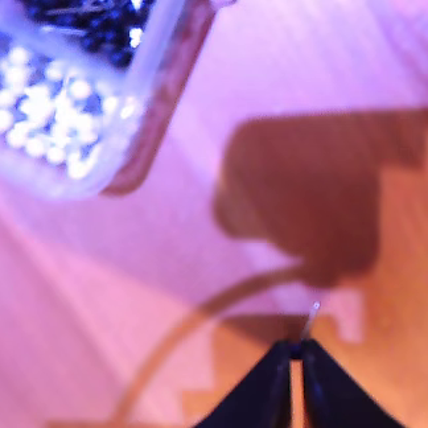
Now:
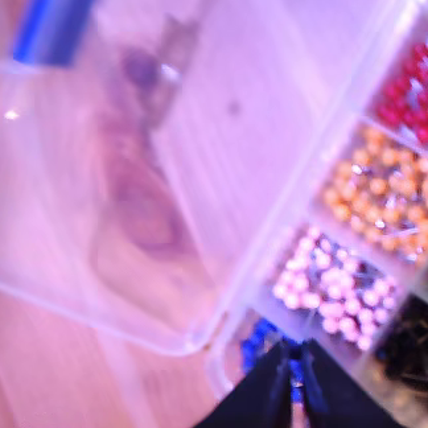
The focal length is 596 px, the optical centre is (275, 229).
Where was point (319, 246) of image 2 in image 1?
out of view
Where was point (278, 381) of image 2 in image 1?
on the gripper
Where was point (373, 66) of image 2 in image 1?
out of view
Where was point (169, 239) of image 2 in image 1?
out of view
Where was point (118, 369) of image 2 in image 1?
out of view
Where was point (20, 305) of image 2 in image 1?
out of view
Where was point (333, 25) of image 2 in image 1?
out of view
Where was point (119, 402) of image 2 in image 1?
out of view
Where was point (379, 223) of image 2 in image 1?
out of view
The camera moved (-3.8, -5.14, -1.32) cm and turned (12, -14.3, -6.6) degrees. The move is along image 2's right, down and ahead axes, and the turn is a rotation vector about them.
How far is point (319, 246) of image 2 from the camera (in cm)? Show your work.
In image 1: out of view, so can't triangulate
Estimated depth ~ 14.5 cm
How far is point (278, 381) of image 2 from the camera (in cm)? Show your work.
In image 1: it moves with the camera, so can't triangulate
Estimated depth ~ 11.0 cm
